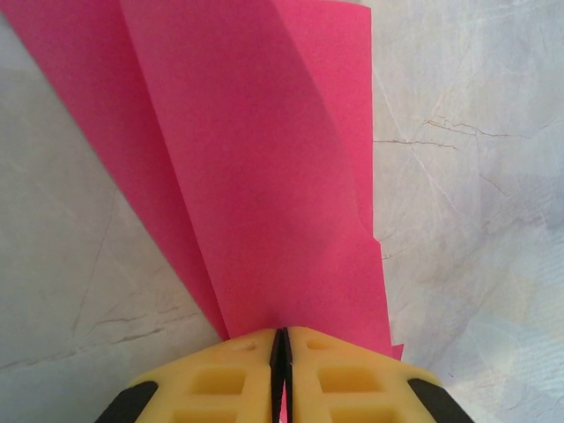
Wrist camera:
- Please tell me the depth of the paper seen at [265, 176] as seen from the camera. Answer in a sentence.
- The depth is 80 millimeters.
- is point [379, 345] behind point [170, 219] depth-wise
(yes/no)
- yes
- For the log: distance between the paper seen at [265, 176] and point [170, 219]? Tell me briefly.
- About 23 millimeters, straight-line.
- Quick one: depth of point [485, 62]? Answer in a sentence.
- It's 122 millimeters away.
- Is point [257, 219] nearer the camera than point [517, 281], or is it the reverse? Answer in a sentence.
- Point [257, 219] sits closer.
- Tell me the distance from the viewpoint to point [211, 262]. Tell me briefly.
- Depth: 77 millimeters.
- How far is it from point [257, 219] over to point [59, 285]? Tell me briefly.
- Somewhere around 42 millimeters.
